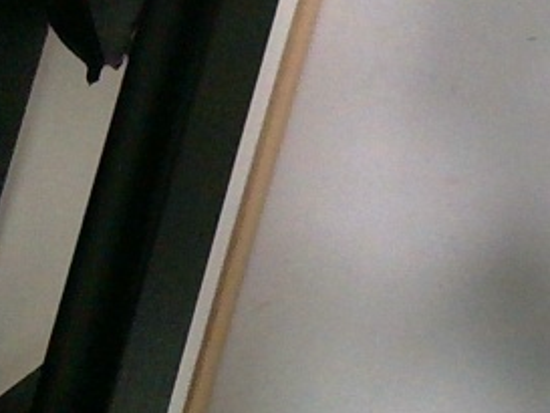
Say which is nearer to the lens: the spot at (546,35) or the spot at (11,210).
The spot at (11,210) is nearer.

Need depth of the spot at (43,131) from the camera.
The spot at (43,131) sits about 12.6cm away.

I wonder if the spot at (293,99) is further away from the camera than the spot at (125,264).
yes

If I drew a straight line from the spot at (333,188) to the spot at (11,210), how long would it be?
Roughly 11.6cm.

